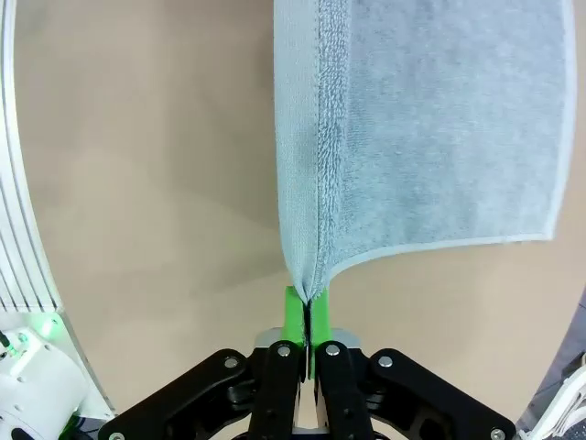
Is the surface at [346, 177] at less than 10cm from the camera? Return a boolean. false
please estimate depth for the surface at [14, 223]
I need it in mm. Maybe 329mm.
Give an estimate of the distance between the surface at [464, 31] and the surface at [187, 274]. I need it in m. Roughly 0.277m in a straight line.
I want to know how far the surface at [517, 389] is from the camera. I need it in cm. I'd estimate 37.4cm.
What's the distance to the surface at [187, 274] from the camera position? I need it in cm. It's 23.7cm away.
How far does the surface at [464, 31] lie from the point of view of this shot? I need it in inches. 7.6in, roughly.
